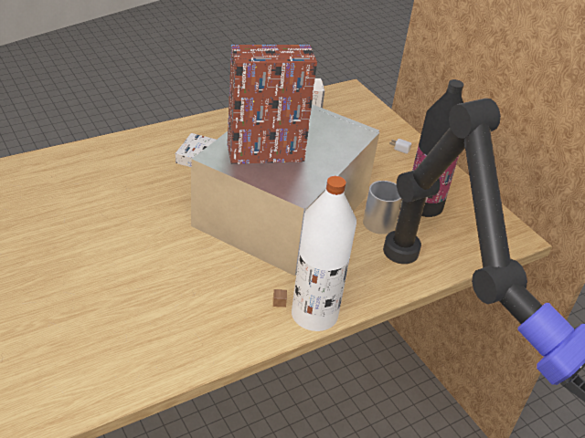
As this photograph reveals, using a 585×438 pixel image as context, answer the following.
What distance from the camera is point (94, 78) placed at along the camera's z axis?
3.651 meters

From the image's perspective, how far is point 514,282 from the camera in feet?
3.728

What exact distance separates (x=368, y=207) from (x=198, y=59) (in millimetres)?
2554

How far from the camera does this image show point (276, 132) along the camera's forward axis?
1.402m

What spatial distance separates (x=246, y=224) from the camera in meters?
1.452

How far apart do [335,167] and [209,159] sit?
246mm

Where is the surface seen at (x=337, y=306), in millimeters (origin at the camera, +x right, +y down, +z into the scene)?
(81, 157, 1338)

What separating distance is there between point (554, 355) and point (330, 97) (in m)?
1.086

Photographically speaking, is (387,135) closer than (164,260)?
No

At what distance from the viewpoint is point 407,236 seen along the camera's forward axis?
1481 millimetres

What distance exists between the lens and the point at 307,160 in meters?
1.465

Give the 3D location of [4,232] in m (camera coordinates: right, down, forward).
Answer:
(-0.573, 0.026, 1.478)

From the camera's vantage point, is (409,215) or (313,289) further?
(409,215)

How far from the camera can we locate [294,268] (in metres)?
1.447

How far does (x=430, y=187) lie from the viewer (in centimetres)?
140.4

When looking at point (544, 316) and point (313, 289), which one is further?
point (313, 289)

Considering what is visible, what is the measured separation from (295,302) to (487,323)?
96.8cm
